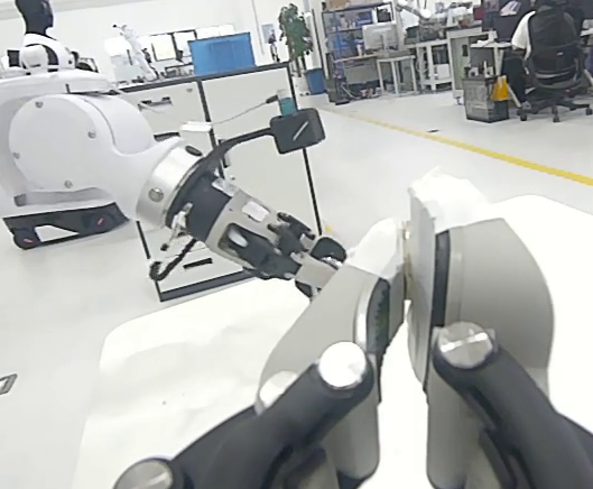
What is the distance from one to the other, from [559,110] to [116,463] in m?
5.674

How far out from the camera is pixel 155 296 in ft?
9.243

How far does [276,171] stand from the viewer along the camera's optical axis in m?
2.531

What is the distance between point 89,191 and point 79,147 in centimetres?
4.0

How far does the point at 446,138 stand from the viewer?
4.487m

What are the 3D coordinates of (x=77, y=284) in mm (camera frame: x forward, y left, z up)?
(3103, 1182, -219)

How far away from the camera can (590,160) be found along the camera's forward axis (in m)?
3.243

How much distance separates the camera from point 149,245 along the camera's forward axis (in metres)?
2.674

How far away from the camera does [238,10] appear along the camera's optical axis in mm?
7130

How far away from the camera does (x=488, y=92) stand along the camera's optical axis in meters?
5.290

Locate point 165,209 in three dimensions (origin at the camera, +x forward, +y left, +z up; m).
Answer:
(0.460, 0.106, 0.029)

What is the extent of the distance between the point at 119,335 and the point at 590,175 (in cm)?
305.5

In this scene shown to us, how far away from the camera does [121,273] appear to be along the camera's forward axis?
3163 millimetres

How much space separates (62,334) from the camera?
2.553 m

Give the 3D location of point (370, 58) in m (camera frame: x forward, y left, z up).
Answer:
(6.578, -0.950, 2.337)
